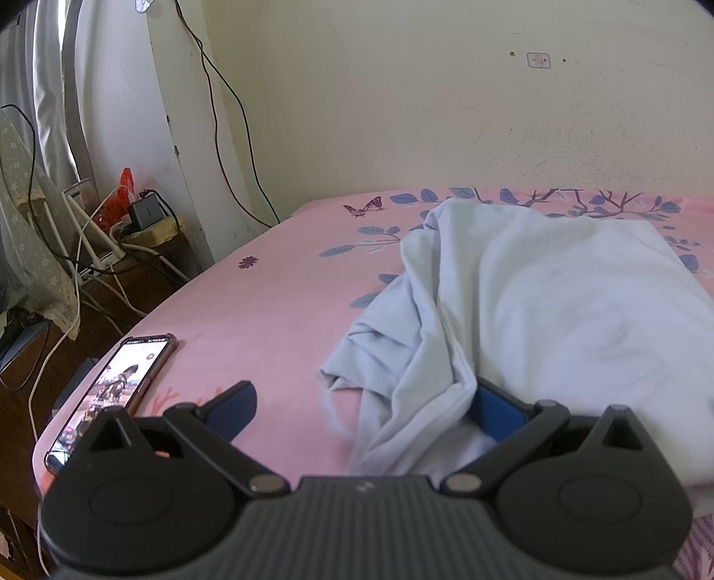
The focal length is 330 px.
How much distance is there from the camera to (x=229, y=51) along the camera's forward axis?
18.22 inches

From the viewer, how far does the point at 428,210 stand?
0.445 meters

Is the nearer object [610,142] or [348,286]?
[348,286]

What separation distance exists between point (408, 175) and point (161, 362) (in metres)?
0.452

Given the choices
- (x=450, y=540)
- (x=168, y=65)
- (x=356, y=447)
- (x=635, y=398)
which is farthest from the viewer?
(x=168, y=65)

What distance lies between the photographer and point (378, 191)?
55.2 centimetres

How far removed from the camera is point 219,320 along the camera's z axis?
11.03 inches

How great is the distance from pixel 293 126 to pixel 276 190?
13.9cm

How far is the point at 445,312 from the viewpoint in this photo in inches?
6.24

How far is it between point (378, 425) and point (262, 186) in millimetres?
598

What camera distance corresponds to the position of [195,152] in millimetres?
503

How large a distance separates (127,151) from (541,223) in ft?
2.422

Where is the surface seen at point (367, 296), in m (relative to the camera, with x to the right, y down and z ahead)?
(0.001, -0.008, 0.267)

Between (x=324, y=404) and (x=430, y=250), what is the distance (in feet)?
0.339

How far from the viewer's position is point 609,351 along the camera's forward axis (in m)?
0.115

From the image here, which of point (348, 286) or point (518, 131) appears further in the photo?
point (518, 131)

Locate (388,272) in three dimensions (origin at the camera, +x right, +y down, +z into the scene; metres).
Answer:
(0.020, -0.030, 0.296)

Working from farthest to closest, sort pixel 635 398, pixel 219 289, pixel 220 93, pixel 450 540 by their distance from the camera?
pixel 220 93
pixel 219 289
pixel 635 398
pixel 450 540

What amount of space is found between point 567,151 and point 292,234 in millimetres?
428

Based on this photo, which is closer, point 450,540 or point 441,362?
point 450,540

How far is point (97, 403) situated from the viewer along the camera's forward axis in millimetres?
198

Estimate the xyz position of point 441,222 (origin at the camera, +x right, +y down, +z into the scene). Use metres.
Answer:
(0.045, -0.050, 0.190)

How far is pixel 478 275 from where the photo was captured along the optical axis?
170mm
